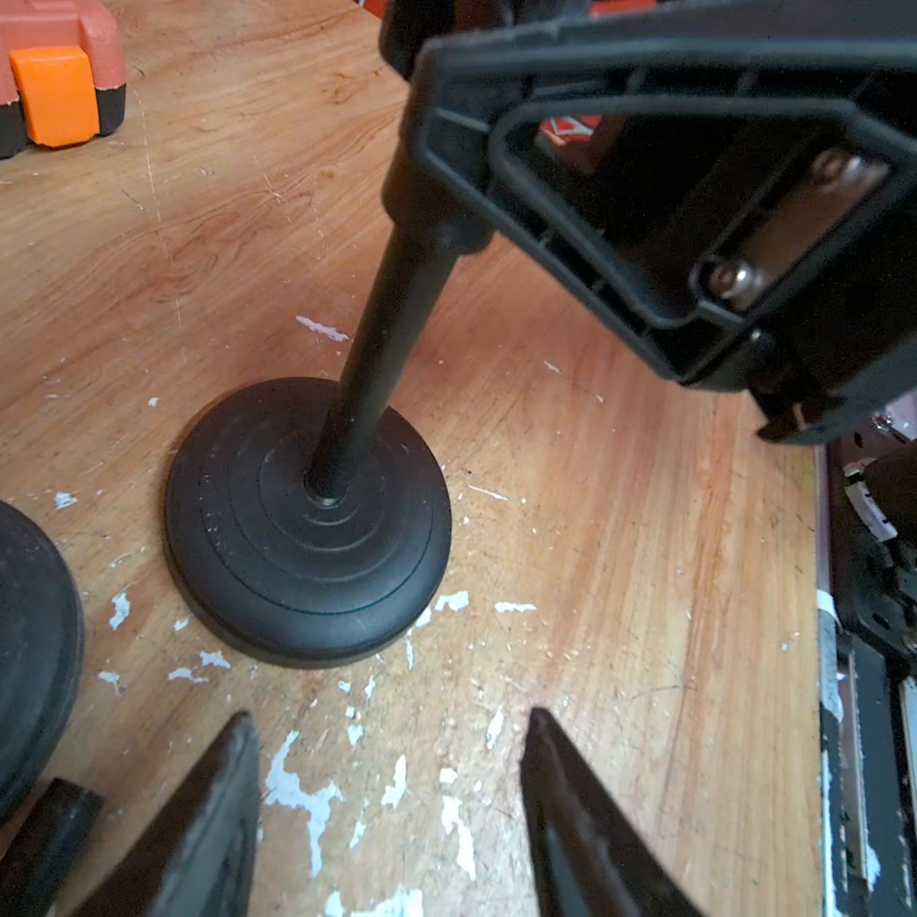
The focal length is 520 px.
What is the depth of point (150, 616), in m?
0.176
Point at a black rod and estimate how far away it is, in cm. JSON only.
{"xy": [413, 272], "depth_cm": 11.6}
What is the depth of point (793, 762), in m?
0.222
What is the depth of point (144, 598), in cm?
17.8
